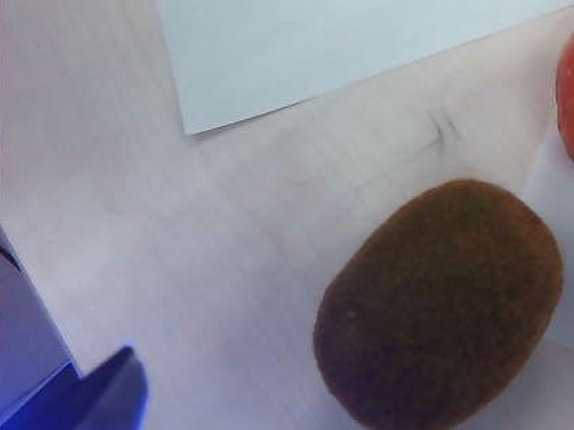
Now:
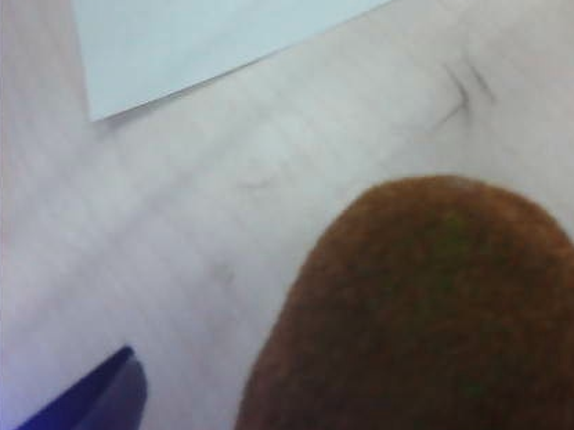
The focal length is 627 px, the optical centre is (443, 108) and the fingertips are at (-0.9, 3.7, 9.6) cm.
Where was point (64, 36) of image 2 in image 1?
[163, 75]
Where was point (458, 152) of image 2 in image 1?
[433, 168]
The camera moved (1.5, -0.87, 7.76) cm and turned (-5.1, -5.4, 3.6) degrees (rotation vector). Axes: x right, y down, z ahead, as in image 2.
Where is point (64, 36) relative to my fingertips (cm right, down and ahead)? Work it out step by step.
Same point in image 1: (163, 75)
Lens distortion: small
Corrected for the turn = (163, 75) rotated by (5.1, 5.4, -3.6) degrees = (226, 36)
Parallax in x = 226 - 64 = 162 px
Pixels from centre = 226 - 443 = -217 px
Depth = (focal length * move right - pixels from centre * move ahead) / parallax = (627 * 1.5 - (-217) * 7.76) / 162 = (940.5 - (-1683.92)) / 162 = 2624.42 / 162 = 16.2 cm
Right of the camera = (x - centre x) * depth / focal length = (64 - 443) * 16.2 / 627 = -9.8 cm
Down from the camera = (y - centre y) * depth / focal length = (36 - 108) * 16.2 / 627 = -1.9 cm
Offset = (right, down, depth) - fingertips = (-9.8, -1.9, 16.2) - (-0.9, 3.7, 9.6) = (-8.9, -5.6, 6.6) cm
Between the fingers? no
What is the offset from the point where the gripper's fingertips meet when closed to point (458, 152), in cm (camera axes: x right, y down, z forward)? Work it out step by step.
Same point in image 1: (433, 168)
Lens distortion: small
Corrected for the turn = (433, 168) rotated by (5.1, 5.4, -3.6) degrees = (494, 111)
Parallax in y = 111 - 152 = -41 px
Pixels from centre = 111 - 108 = 3 px
Depth = (focal length * move down - pixels from centre * move ahead) / parallax = (627 * (-0.87) - 3 * 7.76) / (-41) = (-545.49 - 23.28) / (-41) = -568.77 / (-41) = 13.9 cm
Right of the camera = (x - centre x) * depth / focal length = (458 - 443) * 13.9 / 627 = 0.3 cm
Down from the camera = (y - centre y) * depth / focal length = (152 - 108) * 13.9 / 627 = 1.0 cm
Offset = (right, down, depth) - fingertips = (0.3, 1.0, 13.9) - (-0.9, 3.7, 9.6) = (1.2, -2.7, 4.3) cm
Between the fingers? no
